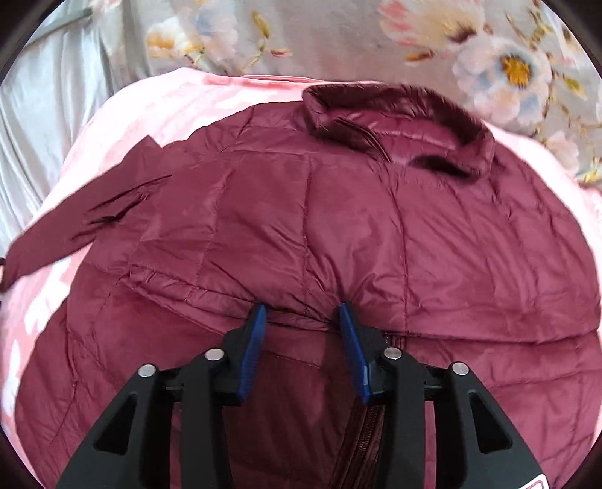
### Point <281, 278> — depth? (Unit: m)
0.125 meters

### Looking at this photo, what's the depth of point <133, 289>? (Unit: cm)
12.3 centimeters

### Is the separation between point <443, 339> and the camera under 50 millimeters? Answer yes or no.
No

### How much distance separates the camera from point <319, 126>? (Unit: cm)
21.3 centimeters

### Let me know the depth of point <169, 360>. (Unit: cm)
9.3 centimeters

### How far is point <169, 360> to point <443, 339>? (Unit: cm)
13.9 centimeters

